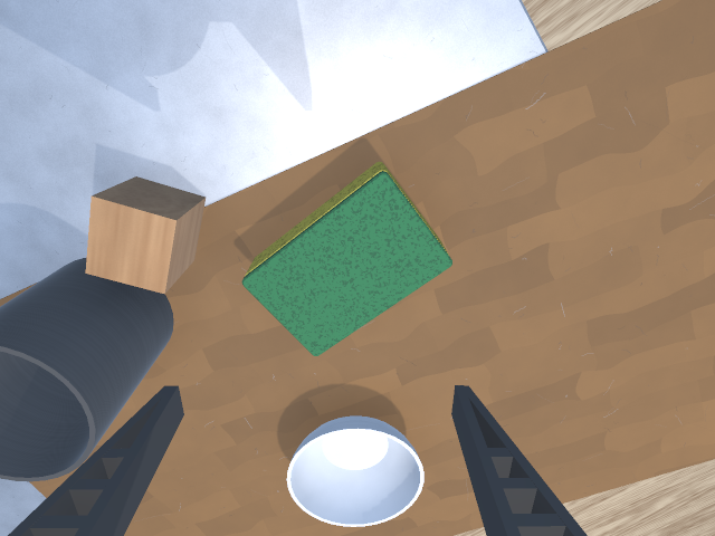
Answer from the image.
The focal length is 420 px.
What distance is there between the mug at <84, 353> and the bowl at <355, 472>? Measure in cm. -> 25.2
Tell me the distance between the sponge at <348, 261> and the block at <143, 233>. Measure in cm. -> 11.7
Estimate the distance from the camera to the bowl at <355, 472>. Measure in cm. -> 37.8
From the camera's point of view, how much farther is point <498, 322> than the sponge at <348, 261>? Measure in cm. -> 6.5
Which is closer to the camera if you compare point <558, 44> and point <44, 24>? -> point <44, 24>
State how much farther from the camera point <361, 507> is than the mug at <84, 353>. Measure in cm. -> 14.2
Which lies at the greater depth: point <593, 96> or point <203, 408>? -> point <203, 408>
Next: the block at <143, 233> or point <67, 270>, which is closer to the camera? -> block at <143, 233>
